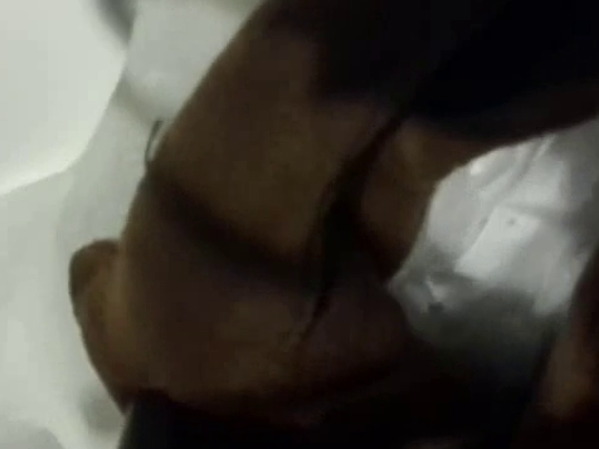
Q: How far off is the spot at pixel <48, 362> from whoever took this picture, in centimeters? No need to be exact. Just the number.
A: 19
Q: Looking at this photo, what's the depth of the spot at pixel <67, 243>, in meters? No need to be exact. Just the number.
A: 0.18
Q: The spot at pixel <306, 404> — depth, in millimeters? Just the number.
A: 146
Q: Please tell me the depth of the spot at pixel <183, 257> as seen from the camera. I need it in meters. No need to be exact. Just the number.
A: 0.14
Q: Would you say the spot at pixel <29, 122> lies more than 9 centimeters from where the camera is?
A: yes
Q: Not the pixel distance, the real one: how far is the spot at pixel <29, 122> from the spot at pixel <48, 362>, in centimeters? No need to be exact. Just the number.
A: 5
